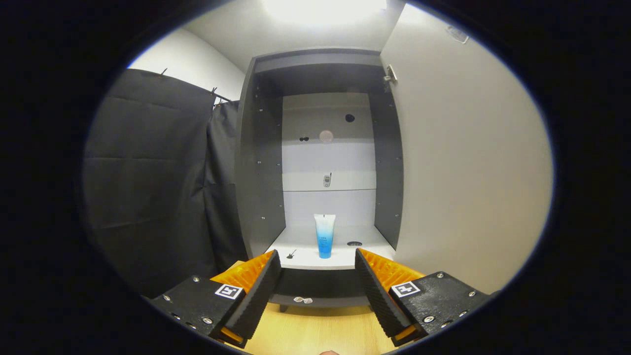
- From where the camera sits, does pixel <375, 227> lie nearer than pixel <423, 145>?
- Nope.
- Do you think pixel <386, 104> or pixel <215, 96> is closer to the camera? Reply in plain English.
- Pixel <386, 104>, by the look of it.
- What is the distance between the camera and pixel <188, 129> (cm)? Round it. Reply in plain English.
- 77 cm from the camera.
- Which is at less depth: pixel <405, 121> or pixel <415, 117>? Reply in plain English.
- Pixel <415, 117>, I think.
- How far is pixel <215, 96> to pixel <423, 145> (cm)? Round it. Reply in plain English.
- Looks like 157 cm.
